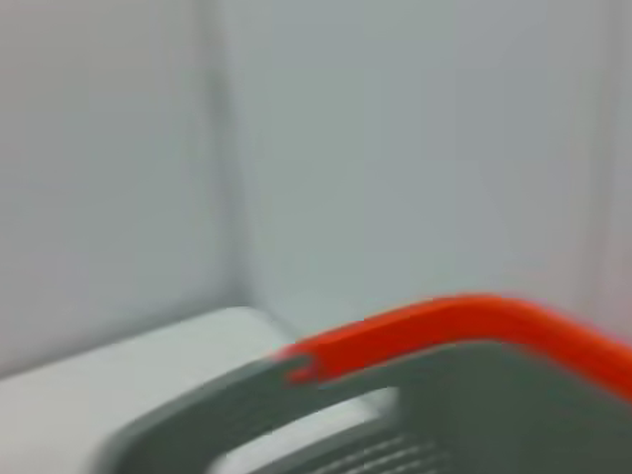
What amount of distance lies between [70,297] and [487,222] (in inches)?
15.56

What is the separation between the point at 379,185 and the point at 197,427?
0.256 meters

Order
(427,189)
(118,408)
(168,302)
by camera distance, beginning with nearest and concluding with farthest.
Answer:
(427,189) → (118,408) → (168,302)

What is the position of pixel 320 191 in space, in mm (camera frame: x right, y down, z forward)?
(3, -35, 655)

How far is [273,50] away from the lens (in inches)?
25.39

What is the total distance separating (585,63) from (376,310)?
28.1 cm

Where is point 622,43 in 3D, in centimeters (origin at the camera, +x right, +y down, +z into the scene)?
(13.4, -8.5, 38.9)

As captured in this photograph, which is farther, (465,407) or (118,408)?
(118,408)

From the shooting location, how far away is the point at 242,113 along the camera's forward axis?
722mm

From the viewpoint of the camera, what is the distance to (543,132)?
1.453 feet

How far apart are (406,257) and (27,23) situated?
0.325m

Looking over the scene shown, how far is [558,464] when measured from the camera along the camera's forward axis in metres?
0.461

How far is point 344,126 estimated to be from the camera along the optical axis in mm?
598

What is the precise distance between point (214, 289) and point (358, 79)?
0.315 m

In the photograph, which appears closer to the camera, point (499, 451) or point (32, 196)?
point (499, 451)

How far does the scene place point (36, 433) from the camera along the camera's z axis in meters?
0.658

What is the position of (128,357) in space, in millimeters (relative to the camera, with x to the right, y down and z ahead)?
(-161, 103, 740)

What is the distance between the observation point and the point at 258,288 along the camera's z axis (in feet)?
2.651

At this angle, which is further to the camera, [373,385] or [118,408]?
[118,408]

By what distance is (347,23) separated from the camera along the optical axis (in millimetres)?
555

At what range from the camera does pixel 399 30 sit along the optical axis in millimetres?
514

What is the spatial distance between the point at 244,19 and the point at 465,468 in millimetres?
372

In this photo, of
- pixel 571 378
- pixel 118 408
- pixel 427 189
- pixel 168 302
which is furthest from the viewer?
pixel 168 302
